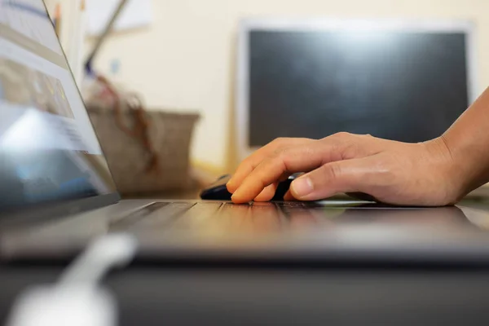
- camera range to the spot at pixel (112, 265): 39.0 centimeters
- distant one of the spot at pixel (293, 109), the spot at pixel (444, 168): The spot at pixel (293, 109)
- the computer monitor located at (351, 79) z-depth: 112.5 centimeters
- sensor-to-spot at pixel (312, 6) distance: 122.5 centimeters
